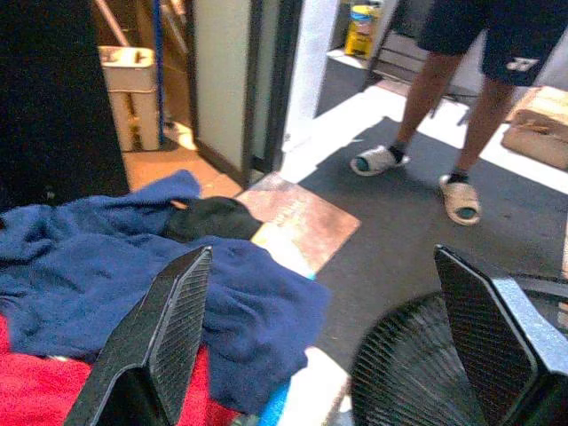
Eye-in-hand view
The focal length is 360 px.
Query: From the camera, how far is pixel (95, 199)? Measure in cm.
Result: 32.7 cm.
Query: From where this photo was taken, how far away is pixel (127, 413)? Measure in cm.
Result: 6.7 cm.
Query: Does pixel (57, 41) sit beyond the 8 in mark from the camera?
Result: Yes.
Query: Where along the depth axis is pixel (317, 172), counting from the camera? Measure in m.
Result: 1.188 m.
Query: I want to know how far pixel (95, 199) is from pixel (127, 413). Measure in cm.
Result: 30.2 cm.
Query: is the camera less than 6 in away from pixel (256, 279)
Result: No.
